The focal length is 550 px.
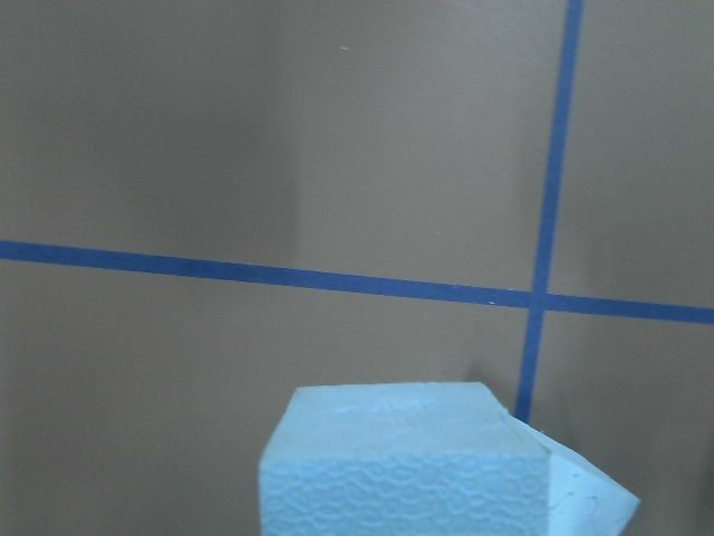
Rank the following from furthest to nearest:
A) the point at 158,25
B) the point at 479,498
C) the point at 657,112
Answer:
the point at 657,112 > the point at 158,25 > the point at 479,498

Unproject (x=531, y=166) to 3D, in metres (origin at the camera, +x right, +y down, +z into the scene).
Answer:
(0.074, -0.059, 0.318)

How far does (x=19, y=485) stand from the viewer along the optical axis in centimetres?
29.3

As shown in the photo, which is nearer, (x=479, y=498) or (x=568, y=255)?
(x=479, y=498)

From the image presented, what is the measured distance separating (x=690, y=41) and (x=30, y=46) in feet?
1.207

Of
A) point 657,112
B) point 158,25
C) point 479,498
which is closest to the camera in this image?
point 479,498

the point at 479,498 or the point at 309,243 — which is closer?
the point at 479,498

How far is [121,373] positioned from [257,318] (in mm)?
79

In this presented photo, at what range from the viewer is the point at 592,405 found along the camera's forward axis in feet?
1.092

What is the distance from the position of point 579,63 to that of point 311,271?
0.196 metres

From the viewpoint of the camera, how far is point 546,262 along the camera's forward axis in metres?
0.323

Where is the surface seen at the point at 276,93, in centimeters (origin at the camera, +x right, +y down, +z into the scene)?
(-7.0, -9.5, 29.7)

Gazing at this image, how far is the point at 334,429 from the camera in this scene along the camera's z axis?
0.101m

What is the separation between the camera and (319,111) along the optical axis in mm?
300

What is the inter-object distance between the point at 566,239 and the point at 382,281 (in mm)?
112

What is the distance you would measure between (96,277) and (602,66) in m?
0.309

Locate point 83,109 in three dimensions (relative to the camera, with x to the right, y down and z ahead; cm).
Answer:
(-16.9, -8.3, 28.5)

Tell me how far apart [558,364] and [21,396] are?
0.985ft

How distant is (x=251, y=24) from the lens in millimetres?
293

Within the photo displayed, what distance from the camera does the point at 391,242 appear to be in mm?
310

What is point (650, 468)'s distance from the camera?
1.116 ft

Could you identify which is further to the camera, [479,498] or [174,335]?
[174,335]

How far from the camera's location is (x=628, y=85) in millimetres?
322
